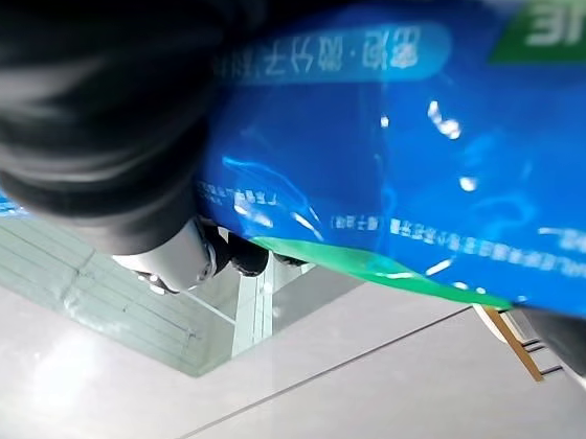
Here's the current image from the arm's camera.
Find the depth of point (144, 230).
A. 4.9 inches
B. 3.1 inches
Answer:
B
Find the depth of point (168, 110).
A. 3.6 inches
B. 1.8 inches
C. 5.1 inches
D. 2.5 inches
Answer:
D
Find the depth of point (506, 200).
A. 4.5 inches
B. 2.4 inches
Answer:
B
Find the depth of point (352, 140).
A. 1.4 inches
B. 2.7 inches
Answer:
B
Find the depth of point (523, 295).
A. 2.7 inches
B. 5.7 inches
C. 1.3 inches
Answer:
A
